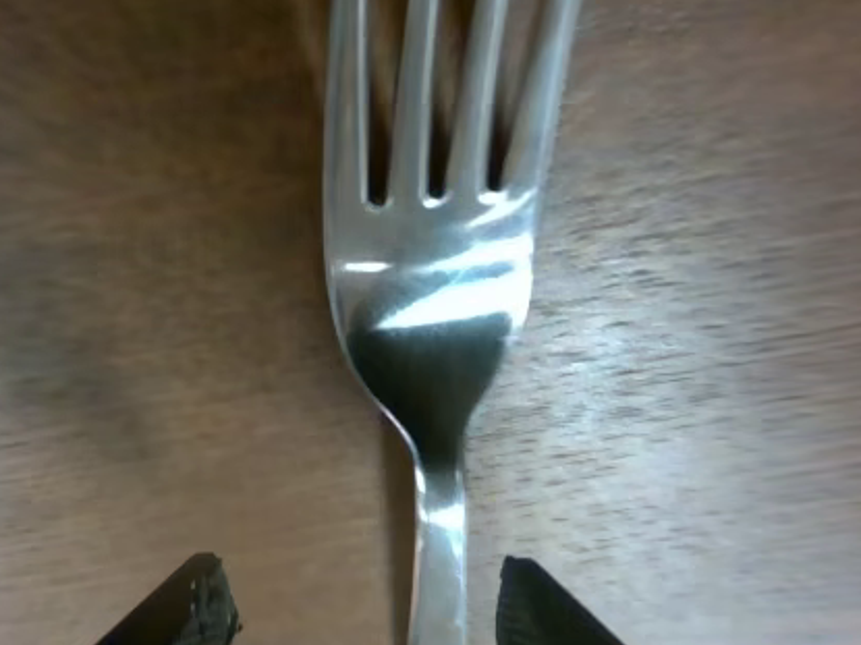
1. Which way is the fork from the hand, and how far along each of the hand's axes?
Right 0.4 inches, then up 1.8 inches, then forward 0.3 inches.
